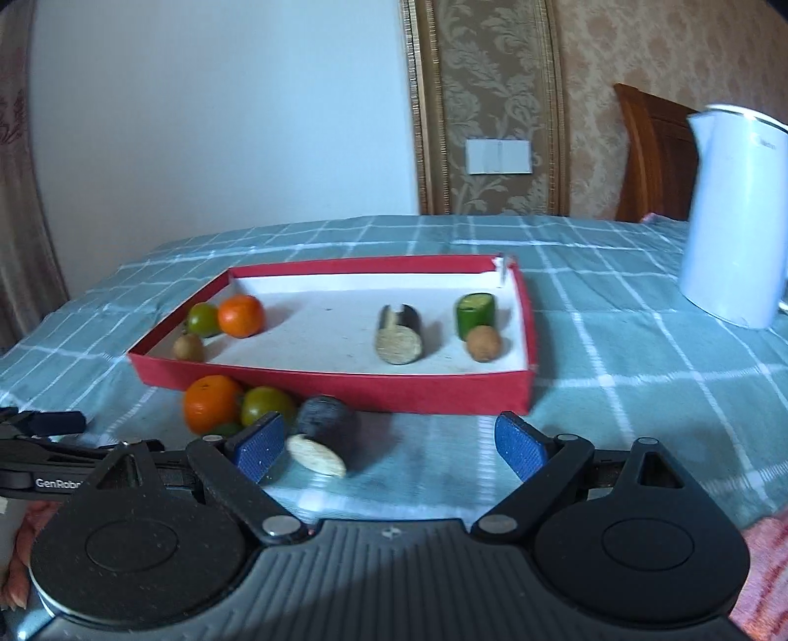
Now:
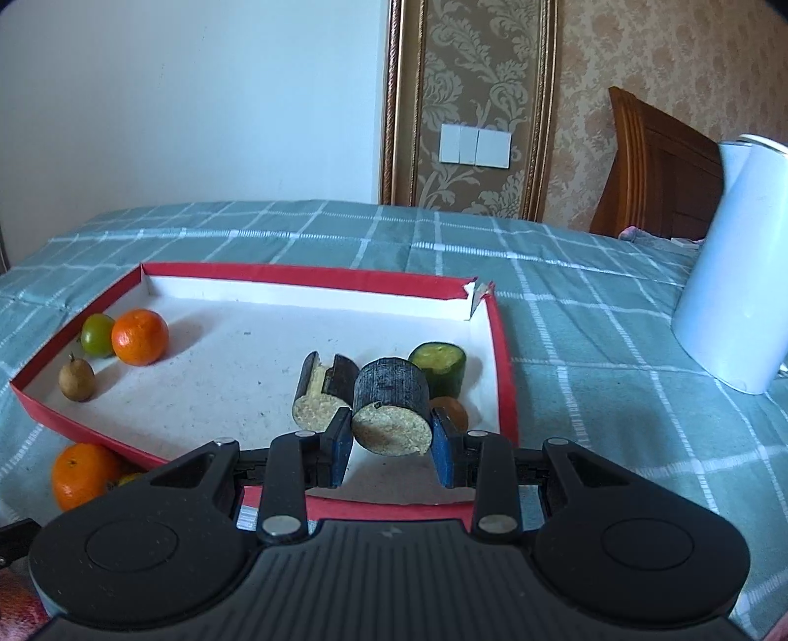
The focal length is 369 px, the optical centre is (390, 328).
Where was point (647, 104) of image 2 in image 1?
[650, 95]
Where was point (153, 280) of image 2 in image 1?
[240, 281]
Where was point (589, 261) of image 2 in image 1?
[604, 241]
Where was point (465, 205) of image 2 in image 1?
[496, 211]
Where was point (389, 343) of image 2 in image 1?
[439, 306]
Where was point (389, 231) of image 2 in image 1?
[431, 234]
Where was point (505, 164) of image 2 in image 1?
[528, 170]
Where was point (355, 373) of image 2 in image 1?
[417, 316]
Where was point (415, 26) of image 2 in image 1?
[430, 54]
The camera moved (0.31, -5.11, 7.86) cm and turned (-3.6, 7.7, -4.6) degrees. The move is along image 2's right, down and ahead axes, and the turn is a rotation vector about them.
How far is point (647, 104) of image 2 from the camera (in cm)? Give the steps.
Same point in image 1: (650, 95)
Lens distortion: too large to triangulate
Depth ≈ 73.3 cm
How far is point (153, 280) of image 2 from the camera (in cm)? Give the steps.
Same point in image 1: (240, 281)
Lens distortion: too large to triangulate
Depth ≈ 30.1 cm
